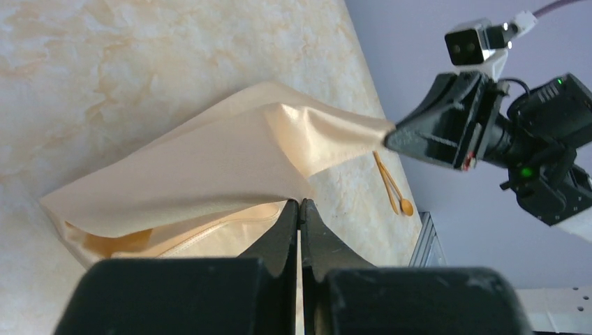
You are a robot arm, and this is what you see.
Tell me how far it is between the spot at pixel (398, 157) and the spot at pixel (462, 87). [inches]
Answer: around 20.6 inches
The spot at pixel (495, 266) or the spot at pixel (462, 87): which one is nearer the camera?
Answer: the spot at pixel (462, 87)
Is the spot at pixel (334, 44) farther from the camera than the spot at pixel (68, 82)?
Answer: yes
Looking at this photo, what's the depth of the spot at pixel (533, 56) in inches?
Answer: around 23.4 inches
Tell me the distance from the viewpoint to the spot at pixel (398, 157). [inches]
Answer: around 31.9 inches
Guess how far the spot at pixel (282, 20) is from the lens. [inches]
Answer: around 18.6 inches
